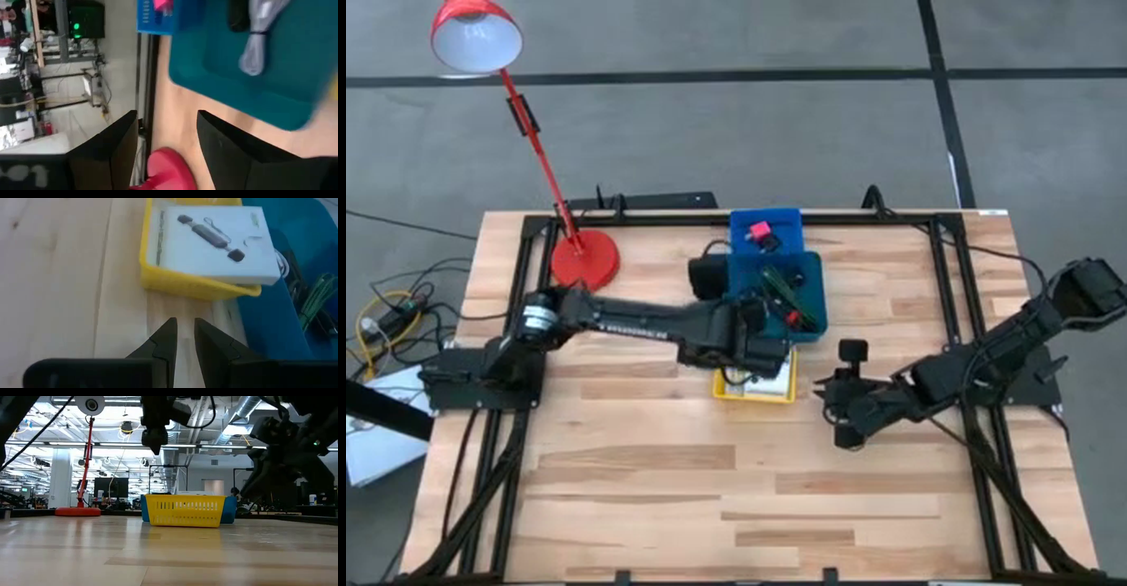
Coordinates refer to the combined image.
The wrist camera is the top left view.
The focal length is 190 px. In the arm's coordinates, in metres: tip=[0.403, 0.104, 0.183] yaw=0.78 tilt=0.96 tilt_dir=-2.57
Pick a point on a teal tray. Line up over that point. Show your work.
Teal tray: at (291, 90)
Going straight down, the gripper lands at: (293, 85)
Gap right in the image ≈ -0.001 m
Gap up in the image ≈ -0.007 m
Image right, in the arm's axes = (cos(yaw), sin(yaw)) = (cos(0.78), sin(0.78)) = (0.711, 0.703)
Image up, in the arm's axes = (-sin(yaw), cos(yaw)) = (-0.703, 0.711)
Move = gap right × image right + gap up × image up = -0.001 × (0.711, 0.703) + (-0.007) × (-0.703, 0.711) = (0.004, -0.006) m
New position = tip + move = (0.403, 0.104) + (0.004, -0.006) = (0.407, 0.098) m
Length of the move = √(0.004² + (-0.006)²) = 0.007 m
Lined up to begin with (within 0.02 m)? 0.007 < 0.02, so yes
